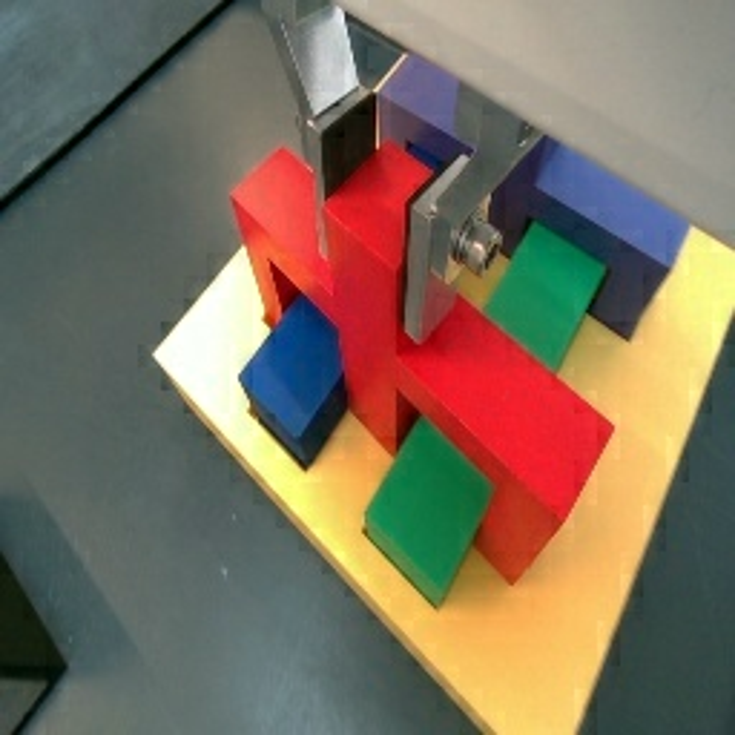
Q: Does pixel (351,426) lie farther from the camera than pixel (320,130)? (yes/no)
A: Yes
Q: Does pixel (245,107) lie farther from the camera than pixel (84,501)? (yes/no)
A: Yes
Q: Does pixel (612,544) lie farther from the camera than pixel (612,308)? (yes/no)
A: No
